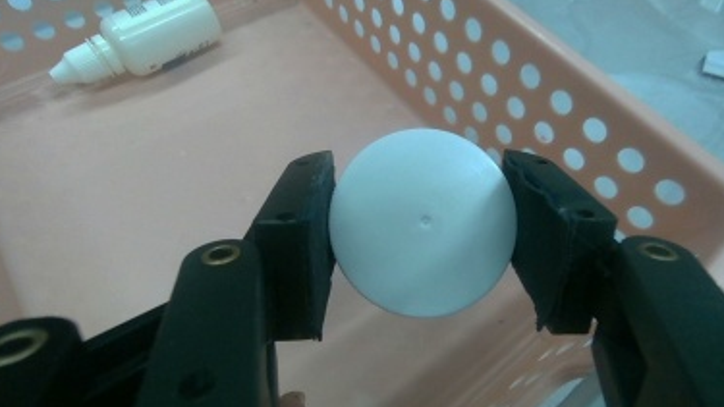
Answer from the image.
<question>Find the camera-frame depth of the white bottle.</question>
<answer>8.4 in, roughly.</answer>
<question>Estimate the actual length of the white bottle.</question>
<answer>About 3.3 in, I think.</answer>
